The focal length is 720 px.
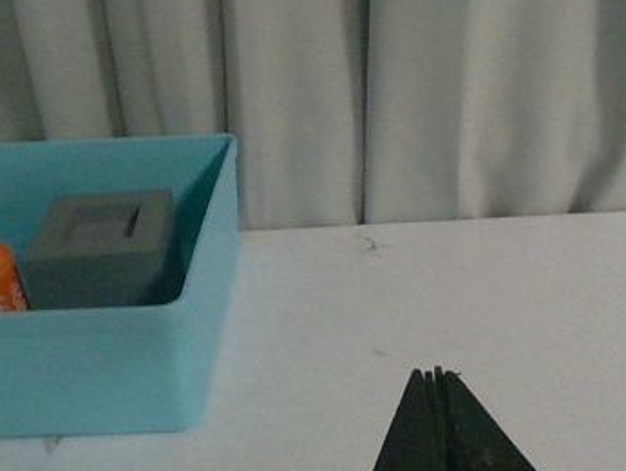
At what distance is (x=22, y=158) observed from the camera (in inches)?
23.91

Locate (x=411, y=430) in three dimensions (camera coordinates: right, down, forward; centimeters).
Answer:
(1.2, 2.3, 8.4)

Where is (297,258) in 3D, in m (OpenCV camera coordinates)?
(-0.012, 0.019, 0.620)

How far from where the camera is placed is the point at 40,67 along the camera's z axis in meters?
0.565

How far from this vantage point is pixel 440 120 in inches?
23.57

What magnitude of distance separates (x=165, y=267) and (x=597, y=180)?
0.401 m

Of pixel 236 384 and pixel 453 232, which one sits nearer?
pixel 236 384

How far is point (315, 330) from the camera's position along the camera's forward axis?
21.19 inches

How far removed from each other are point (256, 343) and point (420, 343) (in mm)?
120

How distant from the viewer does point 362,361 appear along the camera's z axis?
19.95 inches

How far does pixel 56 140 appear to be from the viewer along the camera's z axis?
0.606m

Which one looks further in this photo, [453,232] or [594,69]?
[453,232]

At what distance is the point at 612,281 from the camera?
569mm

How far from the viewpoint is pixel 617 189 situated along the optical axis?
0.651 metres

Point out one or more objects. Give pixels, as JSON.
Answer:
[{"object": "box", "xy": [2, 359]}]

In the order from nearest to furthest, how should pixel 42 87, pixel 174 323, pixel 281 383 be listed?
pixel 174 323
pixel 281 383
pixel 42 87

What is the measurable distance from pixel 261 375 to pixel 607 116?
1.228 ft

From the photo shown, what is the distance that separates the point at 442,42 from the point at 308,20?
4.16 inches
